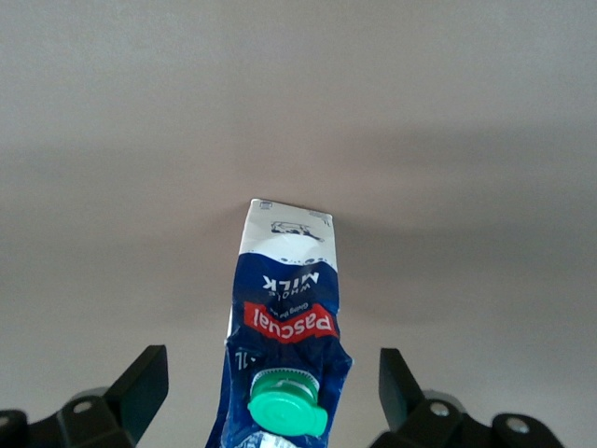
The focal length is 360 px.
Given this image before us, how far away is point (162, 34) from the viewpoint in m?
0.277

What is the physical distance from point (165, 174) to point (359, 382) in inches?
11.99

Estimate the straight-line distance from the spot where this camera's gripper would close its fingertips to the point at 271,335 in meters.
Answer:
0.015

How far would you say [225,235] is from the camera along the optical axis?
13.46 inches

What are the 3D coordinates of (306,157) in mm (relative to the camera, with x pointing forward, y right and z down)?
(312, 5, -59)

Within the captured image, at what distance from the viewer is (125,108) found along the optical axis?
299 mm

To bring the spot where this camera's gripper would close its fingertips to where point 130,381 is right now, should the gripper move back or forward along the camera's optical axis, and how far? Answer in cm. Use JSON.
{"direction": "back", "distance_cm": 4.3}

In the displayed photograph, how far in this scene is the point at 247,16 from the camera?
271mm

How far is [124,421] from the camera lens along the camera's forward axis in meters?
0.114

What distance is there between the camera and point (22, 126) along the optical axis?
0.306m

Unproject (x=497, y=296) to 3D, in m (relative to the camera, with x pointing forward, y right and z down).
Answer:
(0.361, 0.198, 0.071)

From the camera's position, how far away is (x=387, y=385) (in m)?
0.134

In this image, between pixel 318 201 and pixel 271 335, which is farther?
pixel 318 201

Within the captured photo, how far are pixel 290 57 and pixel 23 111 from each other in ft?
0.752

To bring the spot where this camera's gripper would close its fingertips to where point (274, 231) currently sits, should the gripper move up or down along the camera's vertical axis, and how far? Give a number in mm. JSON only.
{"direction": "up", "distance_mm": 55}

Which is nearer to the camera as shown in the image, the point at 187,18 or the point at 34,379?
the point at 187,18

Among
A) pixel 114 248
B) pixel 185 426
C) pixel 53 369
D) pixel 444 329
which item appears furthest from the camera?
pixel 185 426

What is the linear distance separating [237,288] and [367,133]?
179mm

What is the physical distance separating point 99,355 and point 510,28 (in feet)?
1.647

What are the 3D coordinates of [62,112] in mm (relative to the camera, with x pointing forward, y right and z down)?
(301, -200, -95)

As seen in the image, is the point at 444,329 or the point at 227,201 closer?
the point at 227,201

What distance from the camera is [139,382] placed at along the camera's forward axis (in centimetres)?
12.3

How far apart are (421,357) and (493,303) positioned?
95 mm

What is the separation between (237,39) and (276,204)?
5.29 inches

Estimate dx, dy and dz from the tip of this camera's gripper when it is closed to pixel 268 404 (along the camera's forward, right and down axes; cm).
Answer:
(-0.7, -0.3, 1.8)

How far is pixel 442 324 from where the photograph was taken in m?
0.375

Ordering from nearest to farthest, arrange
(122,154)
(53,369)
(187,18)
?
(187,18), (122,154), (53,369)
